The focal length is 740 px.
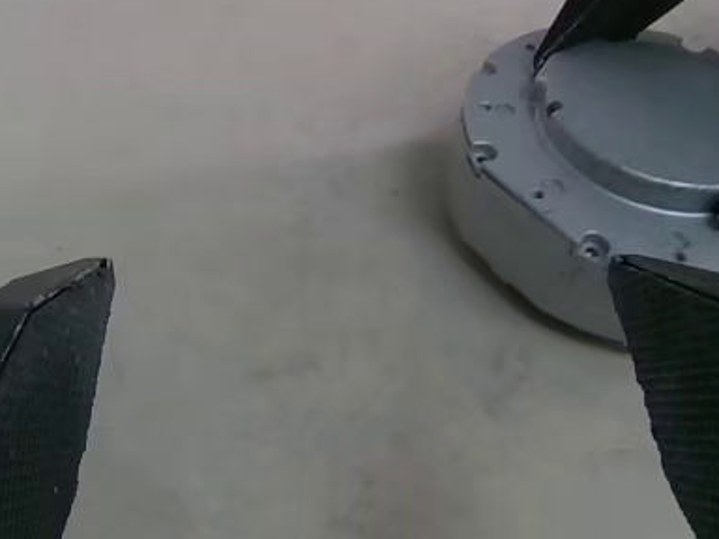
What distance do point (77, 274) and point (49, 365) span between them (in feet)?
0.051

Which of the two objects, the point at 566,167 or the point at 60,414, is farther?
the point at 566,167

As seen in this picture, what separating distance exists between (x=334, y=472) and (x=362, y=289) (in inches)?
1.89

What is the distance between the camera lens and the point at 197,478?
0.459ft

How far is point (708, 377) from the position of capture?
0.273 ft

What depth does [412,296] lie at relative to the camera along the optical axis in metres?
0.178

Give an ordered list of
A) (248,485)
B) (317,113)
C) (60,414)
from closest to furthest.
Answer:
1. (60,414)
2. (248,485)
3. (317,113)

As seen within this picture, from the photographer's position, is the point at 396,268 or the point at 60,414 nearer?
the point at 60,414

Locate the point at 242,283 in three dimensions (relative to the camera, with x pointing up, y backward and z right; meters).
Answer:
(-0.003, -0.175, -0.027)

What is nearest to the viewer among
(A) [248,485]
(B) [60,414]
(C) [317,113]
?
(B) [60,414]

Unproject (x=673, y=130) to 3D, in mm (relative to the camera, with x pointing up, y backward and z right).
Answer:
(33, -176, 72)

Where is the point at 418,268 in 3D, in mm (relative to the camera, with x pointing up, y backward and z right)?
(1, -185, 15)

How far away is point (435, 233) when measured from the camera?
19.4 centimetres

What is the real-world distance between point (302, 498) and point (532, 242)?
0.244ft

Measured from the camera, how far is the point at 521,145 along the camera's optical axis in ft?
0.582

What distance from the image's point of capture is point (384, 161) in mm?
211

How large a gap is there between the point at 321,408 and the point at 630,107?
0.102 meters

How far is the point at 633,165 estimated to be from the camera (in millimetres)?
166

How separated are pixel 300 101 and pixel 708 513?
0.172m

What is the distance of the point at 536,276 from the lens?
17.2cm

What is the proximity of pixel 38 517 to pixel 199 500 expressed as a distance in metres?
0.068

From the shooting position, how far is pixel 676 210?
0.549ft
